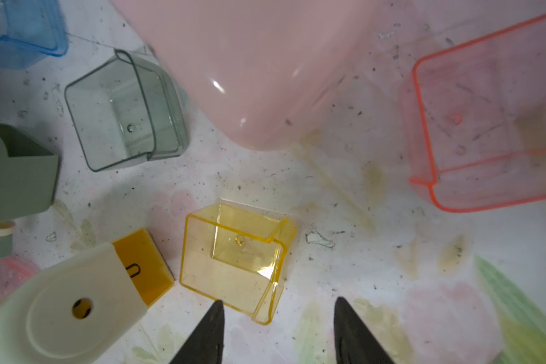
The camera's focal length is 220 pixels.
Q: Relative to the hand, does the glossy yellow pencil sharpener @ [65, 314] fall on the left or right?
A: Left
Q: how far the yellow tray @ [235, 263] from gripper fingers
A: 6.5 cm
Q: Up or down from the gripper's aim in the wrist cam: how far to the glossy yellow pencil sharpener @ [65, 314]?
A: 0.2 cm down
